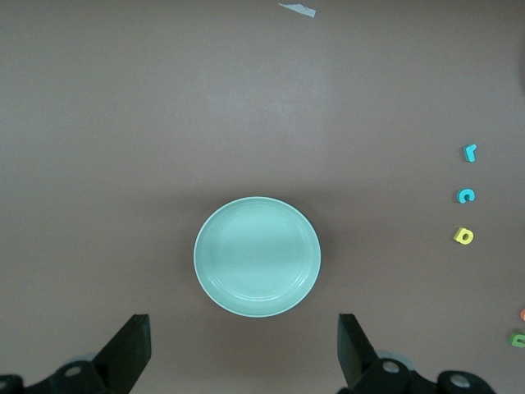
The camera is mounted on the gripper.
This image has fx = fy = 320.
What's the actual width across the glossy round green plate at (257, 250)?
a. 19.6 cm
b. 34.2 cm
a.
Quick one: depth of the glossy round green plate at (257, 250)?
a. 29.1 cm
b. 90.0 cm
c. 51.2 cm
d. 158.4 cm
c.
